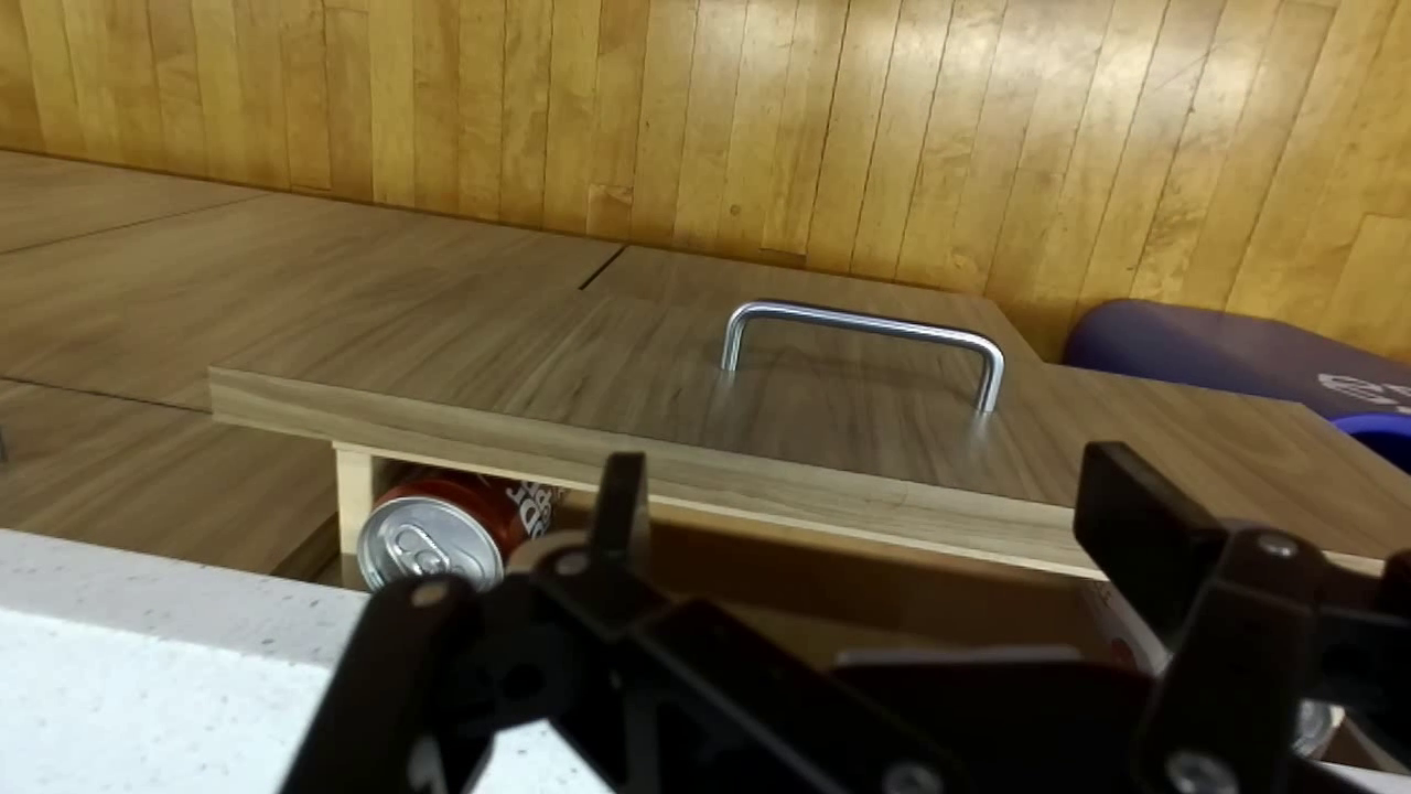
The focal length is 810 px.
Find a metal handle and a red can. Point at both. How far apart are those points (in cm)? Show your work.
Metal handle: at (762, 310), depth ≈ 31.7 cm
Red can: at (448, 525), depth ≈ 27.4 cm
Gap across the image ≈ 13.4 cm
Depth gap = 31.7 - 27.4 = 4.3 cm
Total distance = √(gap across the image² + depth gap²) = √(13.4² + 4.3²) = 14.1 cm
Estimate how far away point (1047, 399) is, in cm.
34.2
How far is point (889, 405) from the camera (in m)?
0.31
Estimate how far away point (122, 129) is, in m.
1.07
